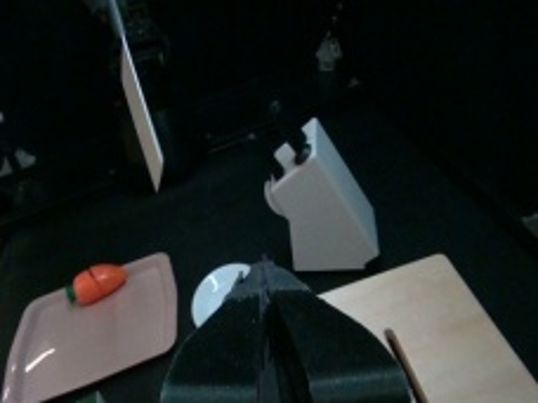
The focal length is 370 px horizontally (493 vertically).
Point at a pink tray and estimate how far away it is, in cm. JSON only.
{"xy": [60, 347], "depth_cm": 49.9}
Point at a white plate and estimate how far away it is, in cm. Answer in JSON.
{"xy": [211, 293], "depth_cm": 49.6}
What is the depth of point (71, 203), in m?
0.753
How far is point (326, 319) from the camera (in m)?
0.098
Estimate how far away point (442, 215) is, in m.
0.523
